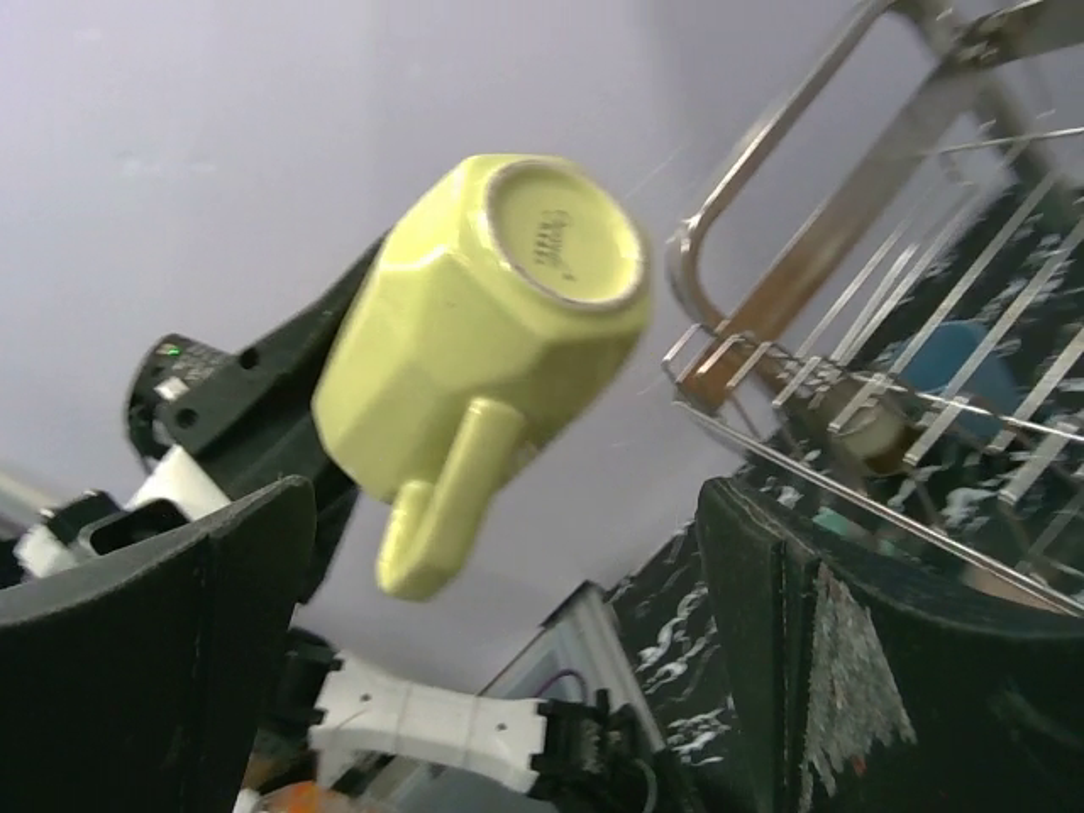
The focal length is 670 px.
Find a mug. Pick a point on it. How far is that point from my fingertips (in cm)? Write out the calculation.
Where the fingertips would meet: at (506, 487), depth ≈ 14.9 cm
Mug: at (502, 305), depth ≈ 15.9 cm
Ahead = object depth - fingertip depth = 15.9 - 14.9 = 1.0 cm
Right of the fingertips ≈ -0.2 cm
Down from the fingertips ≈ -4.2 cm
Distance = √(ahead² + right² + down²) = √(1.0² + (-0.2)² + (-4.2)²) = 4.3 cm
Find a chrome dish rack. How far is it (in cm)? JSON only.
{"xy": [1000, 109], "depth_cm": 34.9}
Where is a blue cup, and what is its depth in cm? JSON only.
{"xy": [991, 388], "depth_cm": 54.9}
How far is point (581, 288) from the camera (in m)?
0.164
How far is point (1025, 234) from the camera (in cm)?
70.9
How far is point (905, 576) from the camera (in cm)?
8.8
